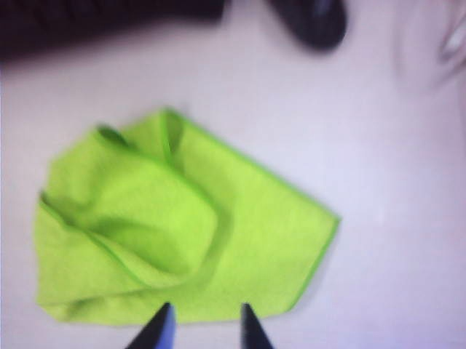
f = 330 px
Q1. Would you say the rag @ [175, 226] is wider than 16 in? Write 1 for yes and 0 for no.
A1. 0

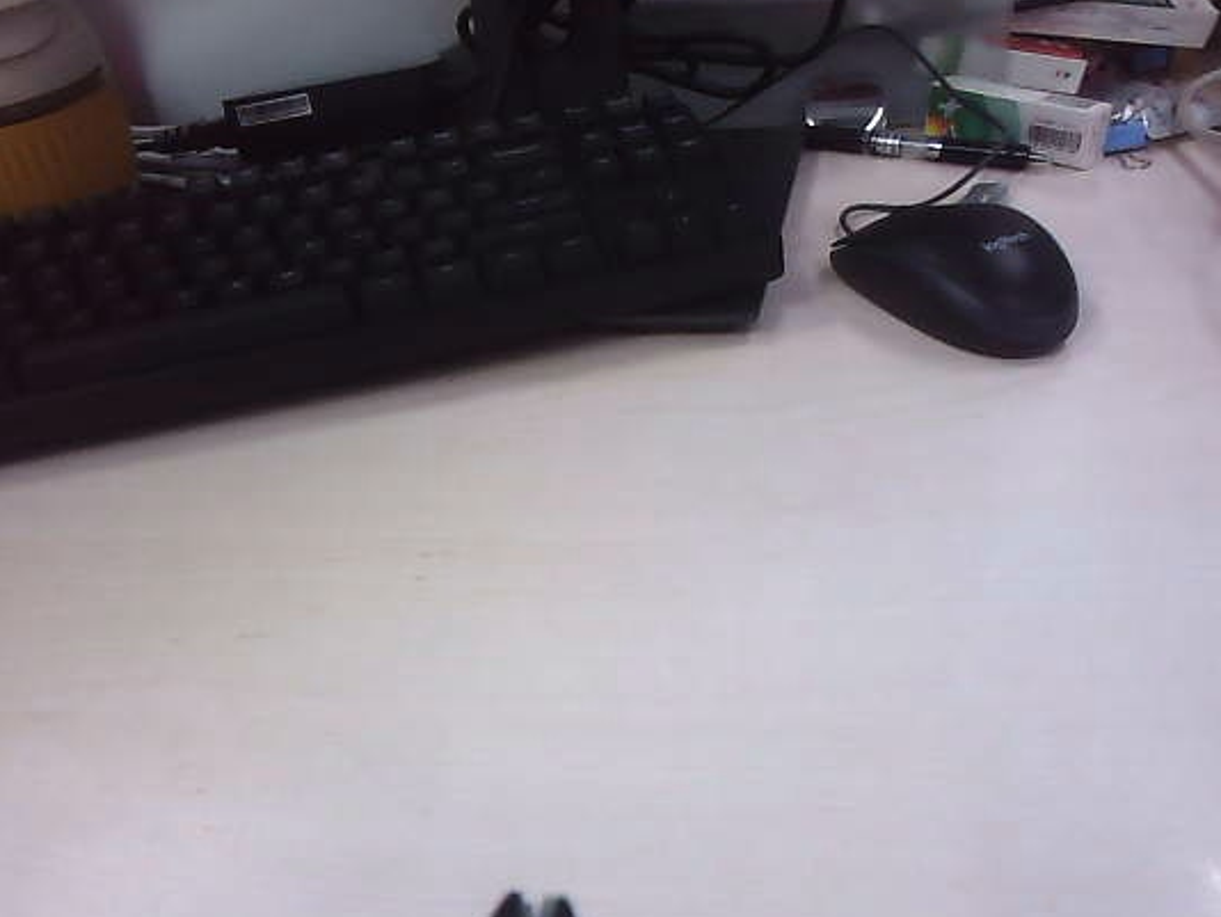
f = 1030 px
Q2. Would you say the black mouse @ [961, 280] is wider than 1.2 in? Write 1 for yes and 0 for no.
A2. 1

